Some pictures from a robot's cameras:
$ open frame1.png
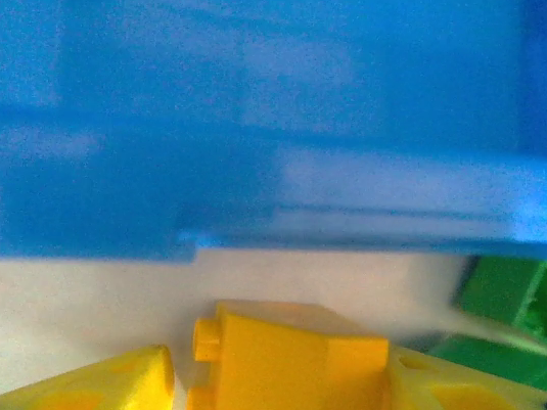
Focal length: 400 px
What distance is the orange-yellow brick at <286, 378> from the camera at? around 73 millimeters
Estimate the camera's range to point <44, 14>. around 87 millimeters
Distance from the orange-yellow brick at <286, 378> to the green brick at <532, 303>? around 70 millimeters
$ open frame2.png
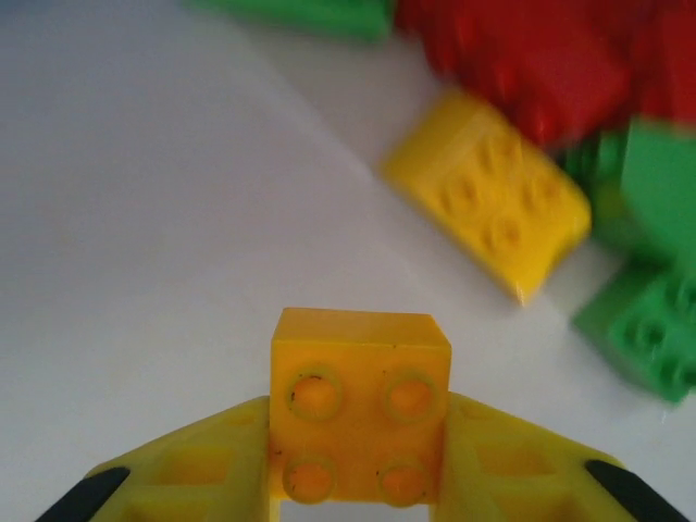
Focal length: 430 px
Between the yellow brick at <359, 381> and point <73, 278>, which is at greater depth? point <73, 278>
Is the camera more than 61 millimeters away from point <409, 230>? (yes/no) yes
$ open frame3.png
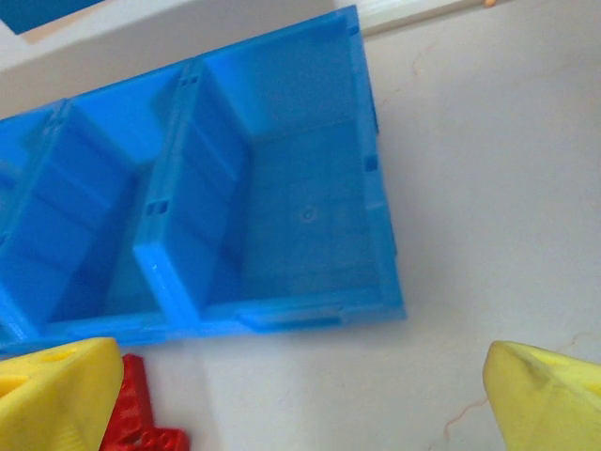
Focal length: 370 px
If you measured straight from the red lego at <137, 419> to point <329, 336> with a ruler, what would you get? around 160 millimeters
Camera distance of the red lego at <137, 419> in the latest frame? around 280 millimeters
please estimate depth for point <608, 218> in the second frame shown around 118 millimeters
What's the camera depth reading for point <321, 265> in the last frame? around 314 millimeters
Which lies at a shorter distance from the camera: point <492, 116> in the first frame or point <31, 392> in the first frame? point <31, 392> in the first frame
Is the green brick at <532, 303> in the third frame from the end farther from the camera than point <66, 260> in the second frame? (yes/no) no
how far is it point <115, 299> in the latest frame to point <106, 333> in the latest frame around 81 millimeters
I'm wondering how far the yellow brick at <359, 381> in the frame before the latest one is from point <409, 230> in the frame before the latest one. around 71 millimeters
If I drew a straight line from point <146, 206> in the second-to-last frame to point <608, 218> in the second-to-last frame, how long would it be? around 136 millimeters
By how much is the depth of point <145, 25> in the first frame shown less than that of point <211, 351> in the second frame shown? 43 millimeters
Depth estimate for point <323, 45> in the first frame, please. around 105 millimeters
